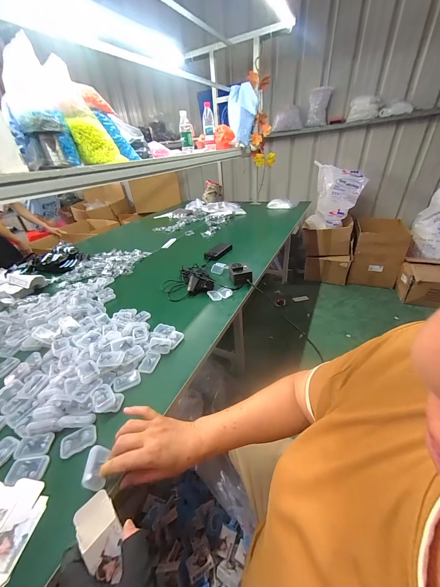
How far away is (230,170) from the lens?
5.530 ft

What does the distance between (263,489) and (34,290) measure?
1.03m

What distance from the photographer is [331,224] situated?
190.3cm

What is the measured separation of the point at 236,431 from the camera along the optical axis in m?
0.39

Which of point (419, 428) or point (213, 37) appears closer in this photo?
point (419, 428)

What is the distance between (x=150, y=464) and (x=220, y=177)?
5.897ft

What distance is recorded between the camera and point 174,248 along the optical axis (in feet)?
4.23

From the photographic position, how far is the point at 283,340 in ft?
4.98

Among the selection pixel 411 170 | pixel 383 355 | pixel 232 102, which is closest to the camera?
pixel 383 355

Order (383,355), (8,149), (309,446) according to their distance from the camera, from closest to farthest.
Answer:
(383,355), (309,446), (8,149)

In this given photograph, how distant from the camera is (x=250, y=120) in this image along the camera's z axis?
55.86 inches

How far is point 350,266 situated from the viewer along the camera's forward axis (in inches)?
73.38

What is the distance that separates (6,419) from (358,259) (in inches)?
84.27

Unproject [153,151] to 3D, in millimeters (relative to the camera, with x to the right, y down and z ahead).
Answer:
(-298, -634, 998)

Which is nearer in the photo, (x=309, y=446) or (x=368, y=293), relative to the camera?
(x=309, y=446)

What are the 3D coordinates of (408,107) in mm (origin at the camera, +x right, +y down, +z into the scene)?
(1317, -1298, 1560)

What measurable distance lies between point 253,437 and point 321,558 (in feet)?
0.79

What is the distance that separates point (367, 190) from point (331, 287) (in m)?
0.81

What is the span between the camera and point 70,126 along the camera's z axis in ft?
2.25

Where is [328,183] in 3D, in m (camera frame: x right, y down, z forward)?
(0.859, -0.878, 1.776)

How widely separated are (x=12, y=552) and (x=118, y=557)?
151 millimetres

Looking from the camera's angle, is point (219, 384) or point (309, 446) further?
point (219, 384)

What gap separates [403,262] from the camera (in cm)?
175.6
